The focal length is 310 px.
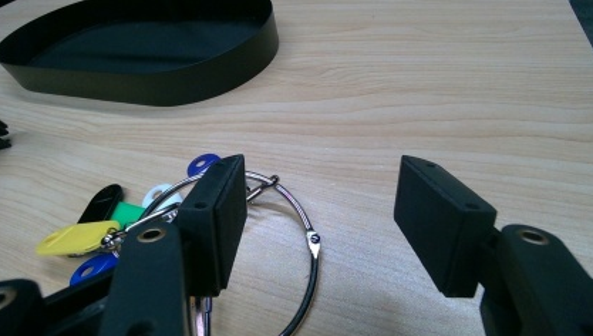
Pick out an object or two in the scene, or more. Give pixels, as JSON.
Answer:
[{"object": "wire ring", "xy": [297, 232]}]

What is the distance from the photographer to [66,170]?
0.21 metres

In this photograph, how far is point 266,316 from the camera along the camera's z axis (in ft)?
0.41

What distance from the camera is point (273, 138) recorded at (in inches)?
7.74

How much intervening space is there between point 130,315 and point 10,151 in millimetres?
268

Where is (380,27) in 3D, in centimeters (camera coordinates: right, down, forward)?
(7.4, -12.4, 27.3)

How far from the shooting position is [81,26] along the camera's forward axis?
0.38 meters

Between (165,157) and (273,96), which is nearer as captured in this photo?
(165,157)

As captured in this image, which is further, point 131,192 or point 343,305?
point 131,192

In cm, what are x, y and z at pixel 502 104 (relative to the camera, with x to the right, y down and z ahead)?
(12.5, -3.8, 18.6)

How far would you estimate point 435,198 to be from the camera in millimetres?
81

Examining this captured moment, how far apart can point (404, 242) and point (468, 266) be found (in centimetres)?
6.5

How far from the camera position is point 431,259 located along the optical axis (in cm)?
8.3

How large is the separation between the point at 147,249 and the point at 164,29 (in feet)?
1.15

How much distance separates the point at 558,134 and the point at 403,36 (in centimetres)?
14.0

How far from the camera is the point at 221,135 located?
0.21 meters

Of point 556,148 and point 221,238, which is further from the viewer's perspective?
point 556,148

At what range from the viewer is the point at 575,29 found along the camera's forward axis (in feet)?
0.74
